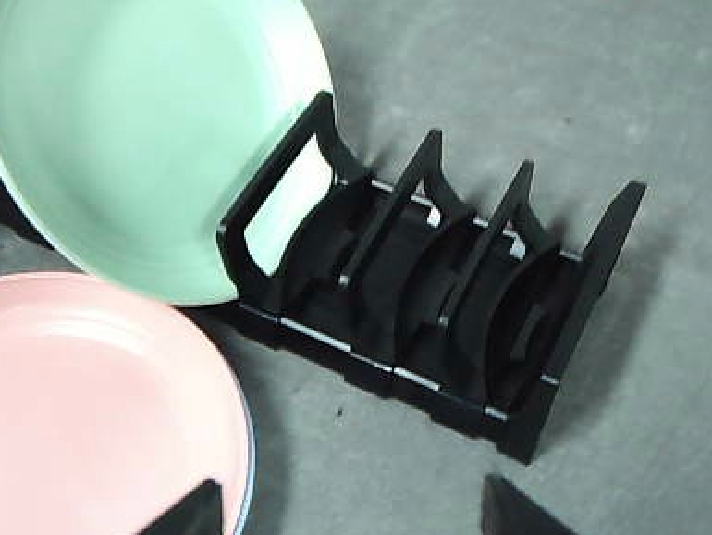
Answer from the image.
What's the depth of point (483, 365) in this frame? Report lengths in centimeters. No need to be exact. Answer in a sentence.
Answer: By my estimate, point (483, 365) is 38 cm from the camera.
Could you estimate how far point (627, 463) is from the camera? Report lengths in centimeters. No need to be exact. Answer in a sentence.
Answer: From where the picture was taken, point (627, 463) is about 39 cm away.
The pink plate located at (2, 476) to point (119, 65), how far? Report lengths in centimeters. No need to be exact. Answer in a sentence.
Answer: Measured in 3D, the distance from the pink plate located at (2, 476) to point (119, 65) is 20 cm.
Estimate how far from the lens the pink plate located at (2, 476) is. Report lengths in centimeters. No need to be exact. Answer in a sentence.
Answer: The pink plate located at (2, 476) lies at roughly 38 cm from the camera.
Compute the depth of point (261, 252) in camera coordinates. Report lengths in centimeters. No need to be exact. Answer in a sentence.
Answer: The image puts point (261, 252) at a depth of 43 cm.
Estimate depth: point (119, 65). Report lengths in centimeters. No need to be exact. Answer in a sentence.
Answer: Point (119, 65) sits 41 cm from the camera.
Camera distance of point (158, 150)? Report lengths in centimeters. No need to be exact. Answer in a sentence.
Answer: Point (158, 150) has a depth from the camera of 42 cm.
Camera distance of point (209, 302)? Report lengths in centimeters. No need to be exact. Answer in a sentence.
Answer: Point (209, 302) sits 40 cm from the camera.
